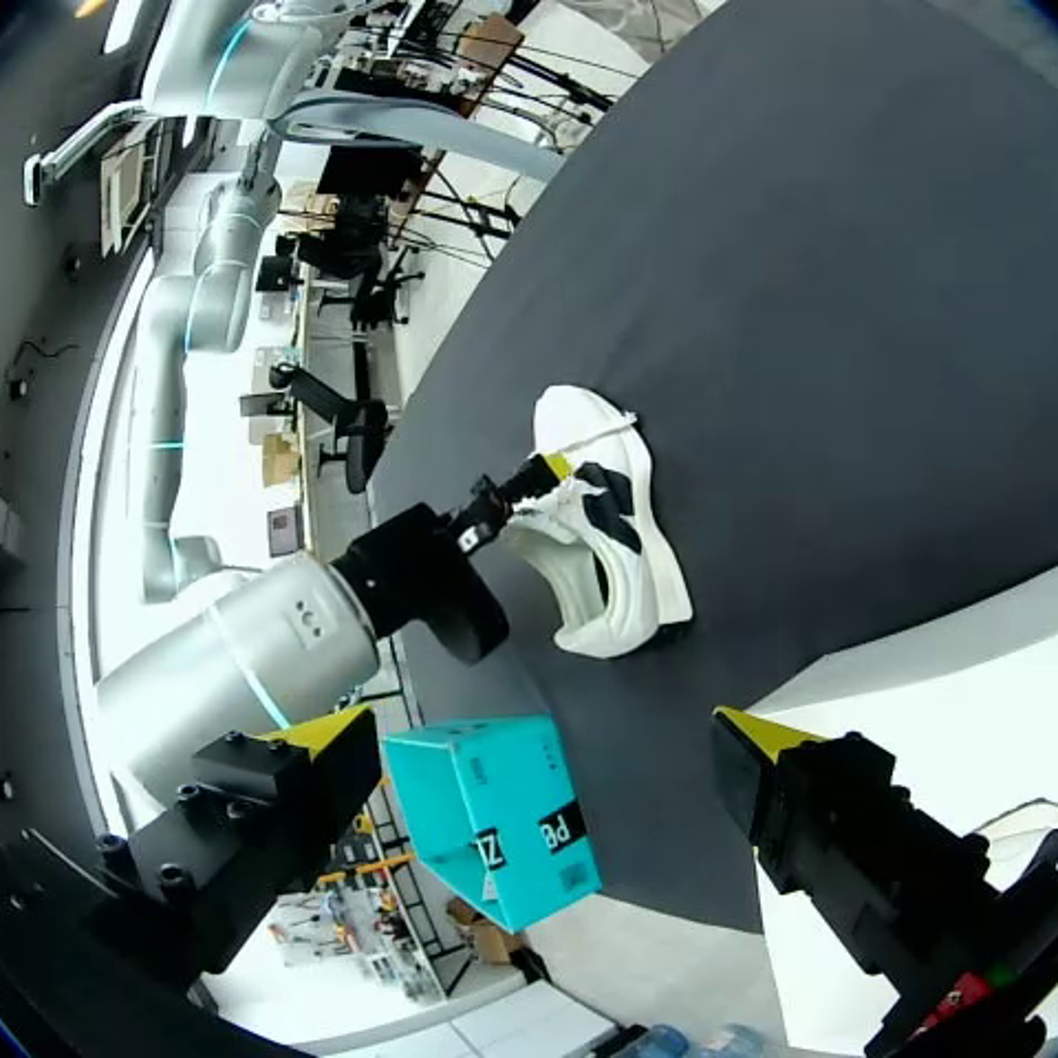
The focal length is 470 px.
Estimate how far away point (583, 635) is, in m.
0.41
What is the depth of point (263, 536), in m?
3.02
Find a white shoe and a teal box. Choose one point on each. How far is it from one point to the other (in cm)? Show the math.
White shoe: pixel (589, 530), depth ≈ 40.6 cm
Teal box: pixel (492, 814), depth ≈ 50.7 cm
Difference in the image plane ≈ 36.6 cm
Depth difference = 50.7 - 40.6 = 10.1 cm
Total distance = √(difference in the image plane² + depth difference²) = √(36.6² + 10.1²) = 38.0 cm
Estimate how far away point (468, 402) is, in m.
0.74
